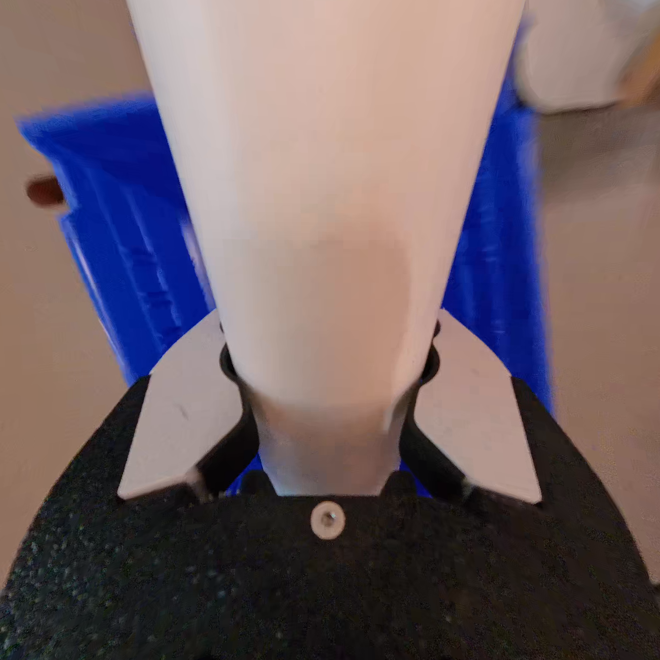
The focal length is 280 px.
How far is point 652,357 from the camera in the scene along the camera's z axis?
0.950 feet

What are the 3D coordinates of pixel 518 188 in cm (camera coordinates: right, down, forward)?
(9.5, -7.1, 14.0)

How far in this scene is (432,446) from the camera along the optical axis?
6.6cm

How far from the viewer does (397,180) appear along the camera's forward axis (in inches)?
1.83

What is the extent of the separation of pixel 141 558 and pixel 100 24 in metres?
0.300

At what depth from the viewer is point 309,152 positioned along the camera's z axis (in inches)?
1.71

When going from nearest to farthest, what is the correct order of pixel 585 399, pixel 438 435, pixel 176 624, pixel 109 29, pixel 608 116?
1. pixel 176 624
2. pixel 438 435
3. pixel 109 29
4. pixel 608 116
5. pixel 585 399

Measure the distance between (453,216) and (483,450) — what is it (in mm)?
53

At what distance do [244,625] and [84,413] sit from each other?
0.881 feet

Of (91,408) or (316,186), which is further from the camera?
(91,408)

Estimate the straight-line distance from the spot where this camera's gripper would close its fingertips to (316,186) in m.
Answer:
0.098

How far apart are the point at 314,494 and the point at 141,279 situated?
0.139m

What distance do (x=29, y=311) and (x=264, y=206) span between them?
0.879 ft

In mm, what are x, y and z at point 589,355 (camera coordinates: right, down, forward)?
(262, 26, 280)

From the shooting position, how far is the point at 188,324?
0.186 m

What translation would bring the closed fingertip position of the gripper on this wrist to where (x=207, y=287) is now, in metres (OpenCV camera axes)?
(-0.097, -0.023, 0.077)

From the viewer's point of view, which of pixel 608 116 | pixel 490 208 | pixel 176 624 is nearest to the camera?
pixel 176 624

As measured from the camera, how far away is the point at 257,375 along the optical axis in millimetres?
77

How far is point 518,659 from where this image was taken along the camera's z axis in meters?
0.036

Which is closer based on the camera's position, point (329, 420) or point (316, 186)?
point (316, 186)

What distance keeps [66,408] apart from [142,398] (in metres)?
0.223

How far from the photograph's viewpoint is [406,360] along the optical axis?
7.6 cm

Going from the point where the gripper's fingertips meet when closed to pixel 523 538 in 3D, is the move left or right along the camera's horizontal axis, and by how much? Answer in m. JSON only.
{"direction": "right", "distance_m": 0.035}

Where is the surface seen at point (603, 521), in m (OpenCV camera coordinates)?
(0.052, 0.036, 0.052)

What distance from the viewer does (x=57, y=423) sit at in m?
0.226

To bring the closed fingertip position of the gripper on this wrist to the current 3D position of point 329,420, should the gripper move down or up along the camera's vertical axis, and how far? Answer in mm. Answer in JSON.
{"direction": "down", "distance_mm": 37}
